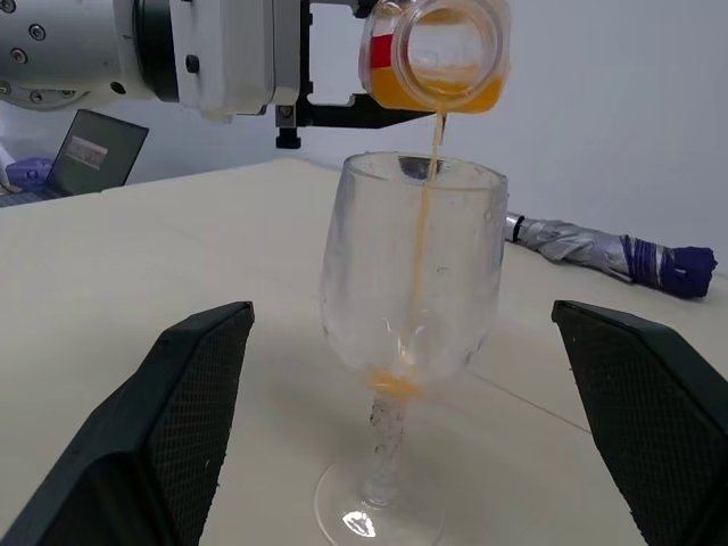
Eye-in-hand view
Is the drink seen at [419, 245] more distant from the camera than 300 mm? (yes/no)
no
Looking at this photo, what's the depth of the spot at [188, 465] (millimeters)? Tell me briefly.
About 66 mm from the camera.
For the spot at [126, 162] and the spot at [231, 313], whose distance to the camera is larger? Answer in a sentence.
That would be the spot at [126, 162].
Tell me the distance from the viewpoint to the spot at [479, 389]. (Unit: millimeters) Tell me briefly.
Looks like 323 mm.
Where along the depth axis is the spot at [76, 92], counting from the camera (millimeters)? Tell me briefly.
197 mm, roughly.
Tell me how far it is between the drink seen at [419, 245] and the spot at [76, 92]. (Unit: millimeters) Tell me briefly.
Somewhere around 168 mm.
